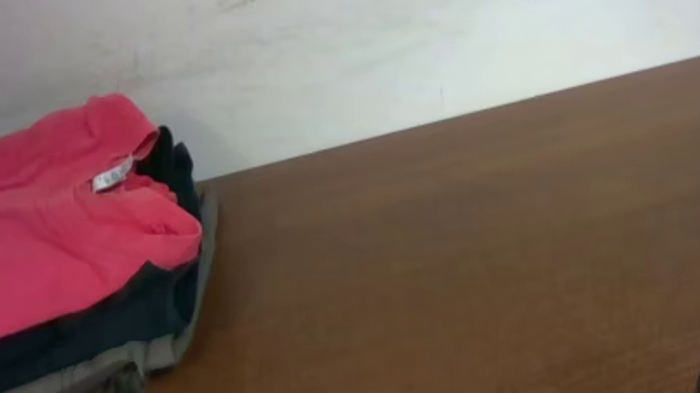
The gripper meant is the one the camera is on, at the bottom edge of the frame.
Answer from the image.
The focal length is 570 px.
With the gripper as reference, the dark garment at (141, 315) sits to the left.
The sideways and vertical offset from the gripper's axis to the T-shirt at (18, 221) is 26.8 centimeters to the left and 10.9 centimeters down.
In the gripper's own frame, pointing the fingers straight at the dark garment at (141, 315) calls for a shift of 17.8 centimeters to the left and 15.5 centimeters down.
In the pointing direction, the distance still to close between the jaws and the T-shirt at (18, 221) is 25.0 centimeters.
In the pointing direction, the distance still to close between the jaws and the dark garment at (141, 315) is 21.1 centimeters.
